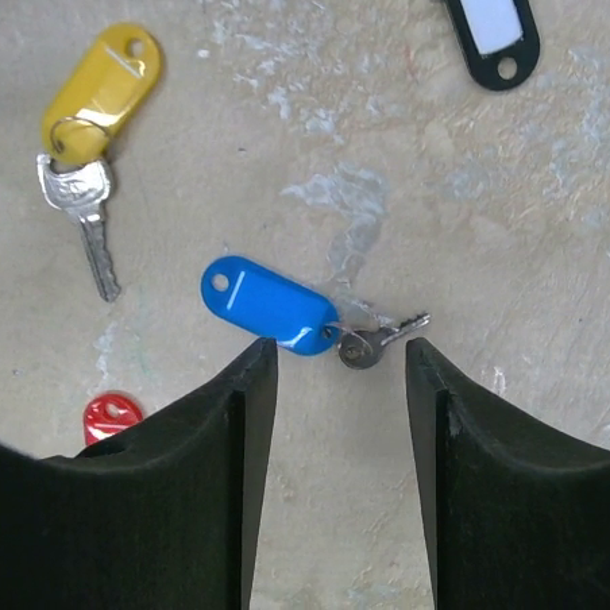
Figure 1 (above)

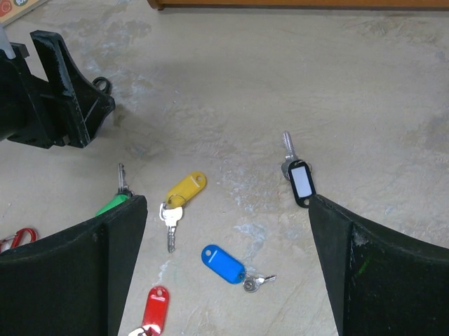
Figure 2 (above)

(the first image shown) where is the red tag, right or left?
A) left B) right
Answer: A
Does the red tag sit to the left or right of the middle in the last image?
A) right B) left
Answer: B
